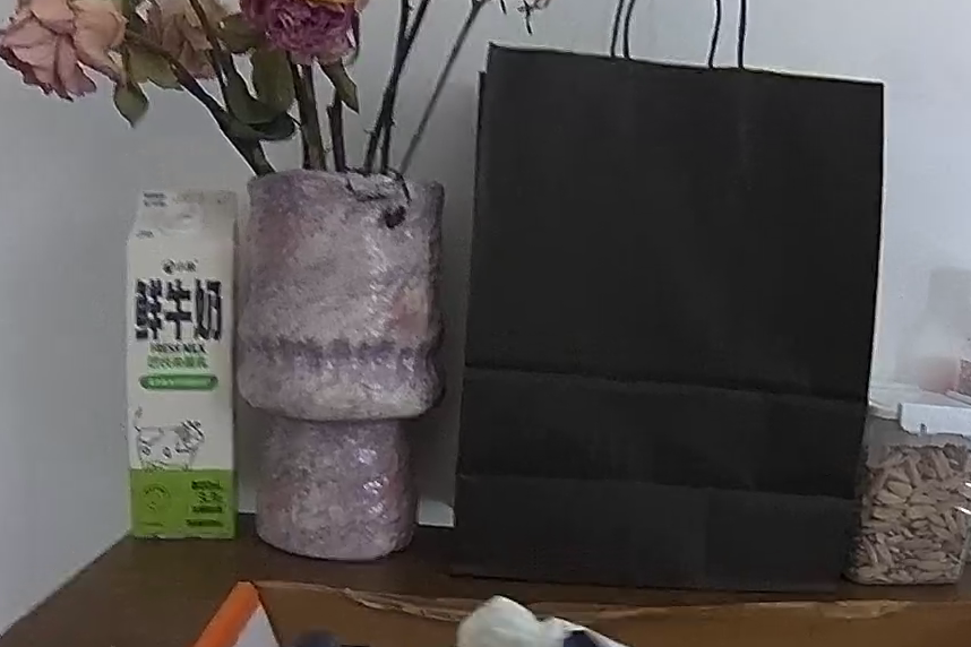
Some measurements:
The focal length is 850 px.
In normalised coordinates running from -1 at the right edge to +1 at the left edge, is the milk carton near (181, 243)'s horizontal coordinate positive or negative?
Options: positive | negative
positive

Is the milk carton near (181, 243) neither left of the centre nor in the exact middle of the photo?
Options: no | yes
no

